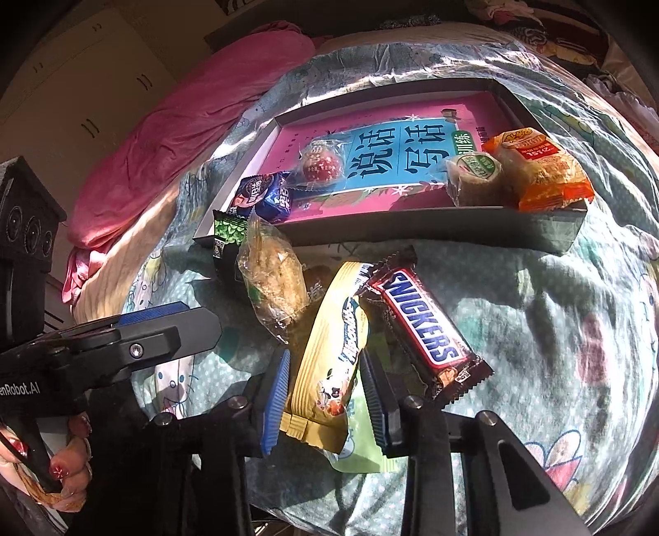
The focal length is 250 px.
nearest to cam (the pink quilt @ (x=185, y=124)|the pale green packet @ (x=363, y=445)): the pale green packet
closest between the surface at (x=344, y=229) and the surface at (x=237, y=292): the surface at (x=344, y=229)
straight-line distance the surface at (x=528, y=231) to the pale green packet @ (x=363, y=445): 5.7 inches
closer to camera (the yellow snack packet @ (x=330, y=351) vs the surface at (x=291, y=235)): the yellow snack packet @ (x=330, y=351)
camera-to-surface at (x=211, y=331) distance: 3.9 inches
